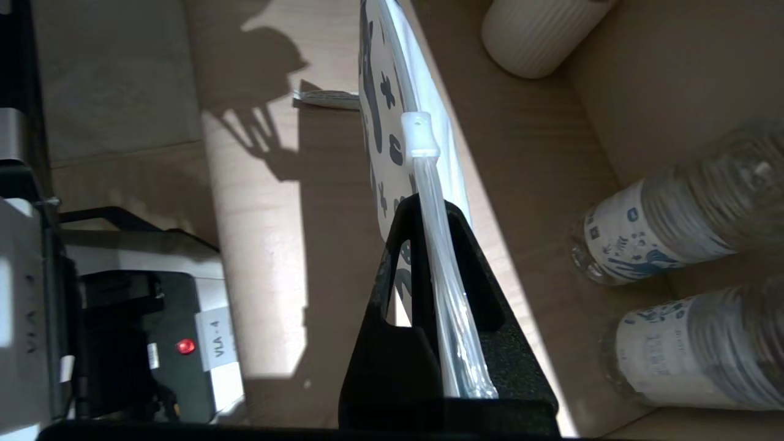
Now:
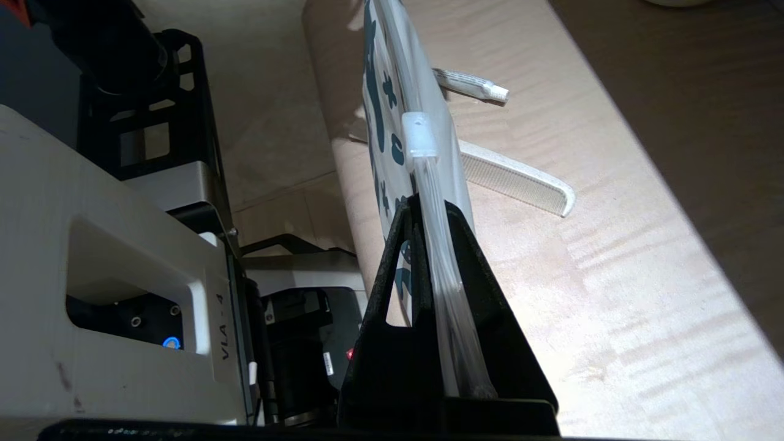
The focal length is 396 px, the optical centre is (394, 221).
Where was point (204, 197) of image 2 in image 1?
[17, 154]
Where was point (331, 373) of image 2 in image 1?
[155, 367]
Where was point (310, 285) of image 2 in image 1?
[139, 267]
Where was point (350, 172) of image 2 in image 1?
[223, 161]
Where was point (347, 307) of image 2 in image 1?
[183, 294]
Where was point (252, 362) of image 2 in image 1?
[67, 356]
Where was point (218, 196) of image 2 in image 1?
[38, 156]
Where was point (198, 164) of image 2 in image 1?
[11, 112]
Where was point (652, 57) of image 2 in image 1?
[496, 111]
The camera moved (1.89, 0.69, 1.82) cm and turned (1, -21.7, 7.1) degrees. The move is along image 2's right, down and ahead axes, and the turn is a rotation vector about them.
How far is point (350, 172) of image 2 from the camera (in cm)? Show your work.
Same point in image 1: (223, 161)
Lens distortion: small
With the camera's turn undone = (223, 161) rotated by (-1, 21.7, -7.1) degrees = (377, 184)
Shift in x = 377 - 350 = 27 px
Pixels from centre = 377 - 394 = -17 px
Depth = (focal length * move right - pixels from centre * move ahead) / shift = (396 * 1.89 - (-17) * 1.82) / 27 = (748.44 - (-30.94)) / 27 = 779.38 / 27 = 28.9 cm
